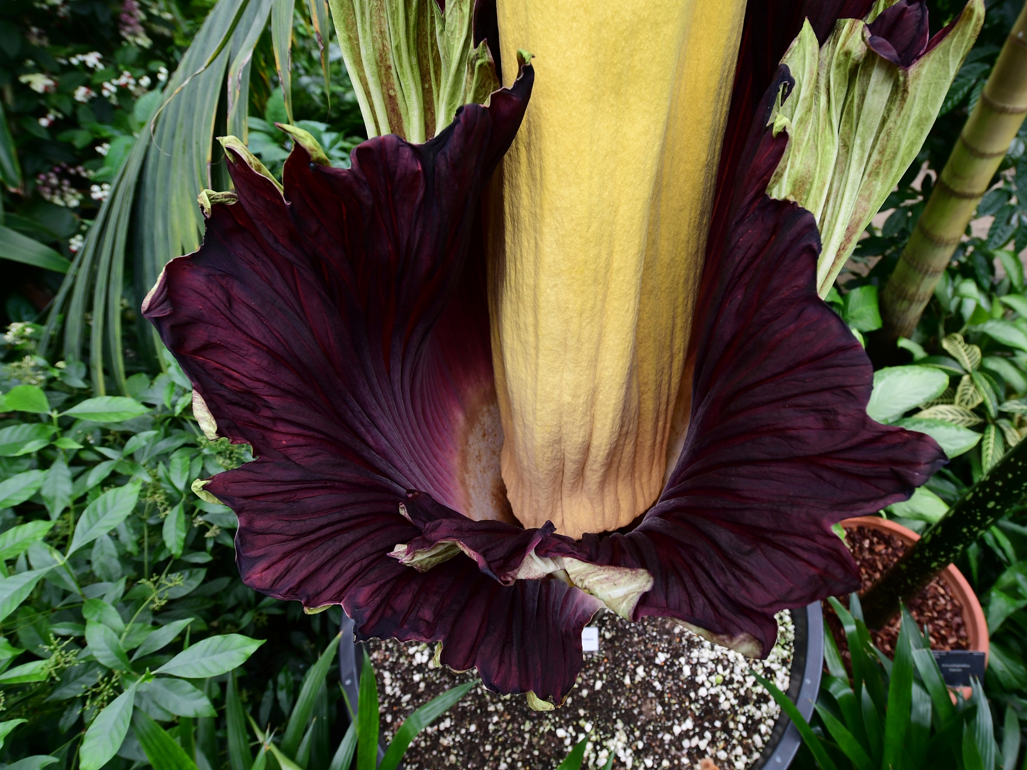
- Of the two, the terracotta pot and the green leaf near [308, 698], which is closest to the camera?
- the green leaf
